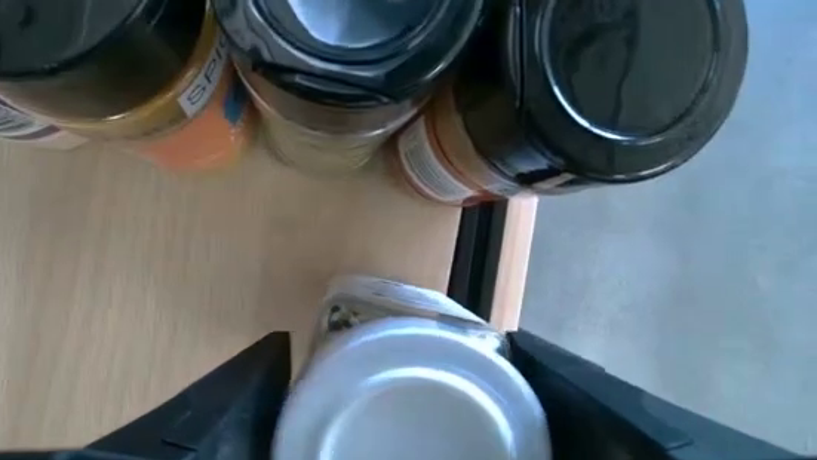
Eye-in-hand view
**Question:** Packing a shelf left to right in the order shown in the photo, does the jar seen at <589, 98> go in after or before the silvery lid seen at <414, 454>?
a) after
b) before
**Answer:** a)

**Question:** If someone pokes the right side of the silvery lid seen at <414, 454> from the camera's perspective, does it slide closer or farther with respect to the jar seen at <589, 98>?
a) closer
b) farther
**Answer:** b)

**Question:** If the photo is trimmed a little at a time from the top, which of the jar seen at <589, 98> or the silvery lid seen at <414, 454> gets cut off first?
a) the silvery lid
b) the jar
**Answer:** b)

